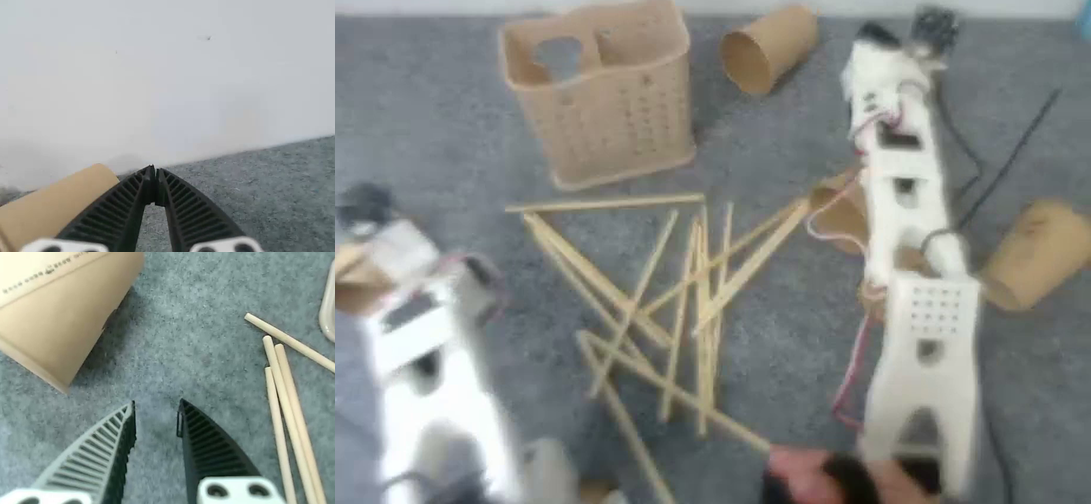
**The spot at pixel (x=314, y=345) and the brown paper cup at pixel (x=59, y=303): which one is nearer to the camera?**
the brown paper cup at pixel (x=59, y=303)

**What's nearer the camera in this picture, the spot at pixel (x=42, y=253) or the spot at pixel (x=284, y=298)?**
the spot at pixel (x=42, y=253)

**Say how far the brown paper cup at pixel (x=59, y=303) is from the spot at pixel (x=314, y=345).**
around 0.158 m

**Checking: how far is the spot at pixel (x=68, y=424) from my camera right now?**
around 0.158 m

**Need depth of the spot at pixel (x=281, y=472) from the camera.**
around 0.160 m

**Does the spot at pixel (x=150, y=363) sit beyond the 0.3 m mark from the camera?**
no

